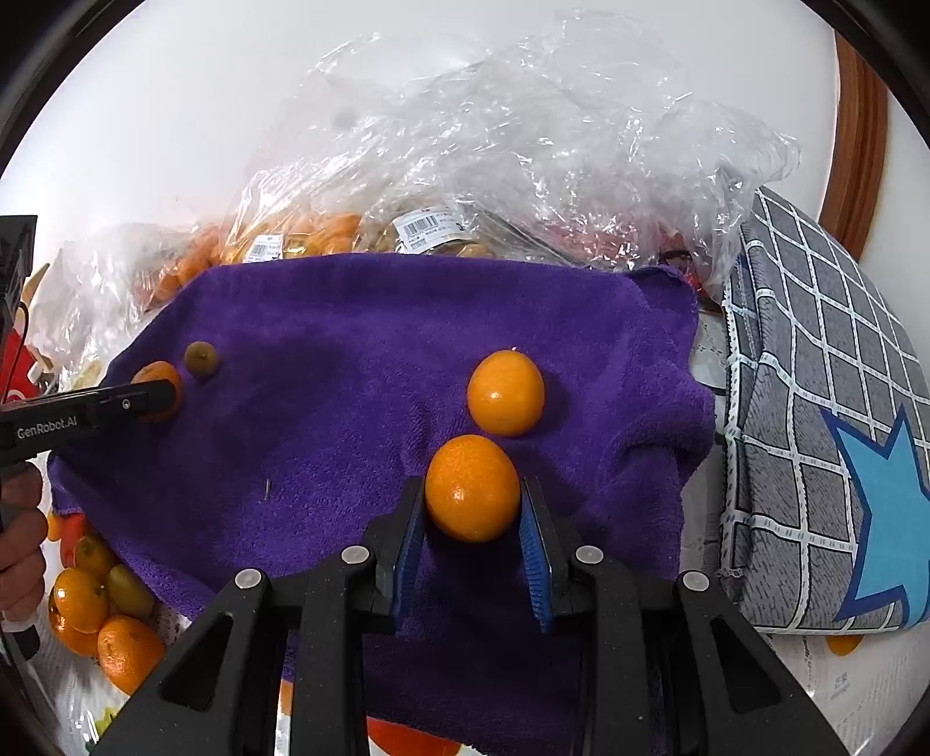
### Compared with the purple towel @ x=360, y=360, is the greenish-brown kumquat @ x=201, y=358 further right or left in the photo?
Left.

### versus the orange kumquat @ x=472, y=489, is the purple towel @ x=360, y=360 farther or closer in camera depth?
Farther.

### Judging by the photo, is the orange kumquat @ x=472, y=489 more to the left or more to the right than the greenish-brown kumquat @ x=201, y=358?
Right.

